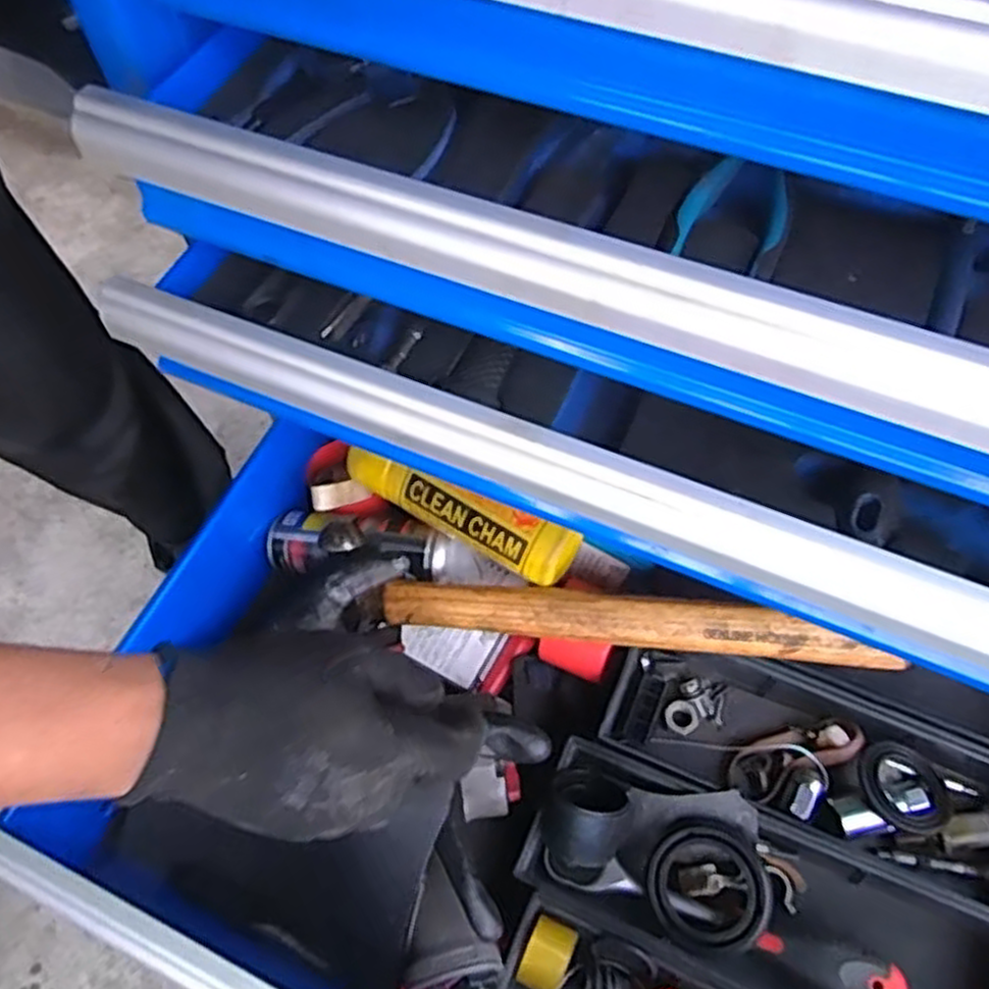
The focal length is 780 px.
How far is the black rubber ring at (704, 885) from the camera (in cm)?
47.3
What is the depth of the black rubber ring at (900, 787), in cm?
49.6
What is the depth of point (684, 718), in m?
0.538
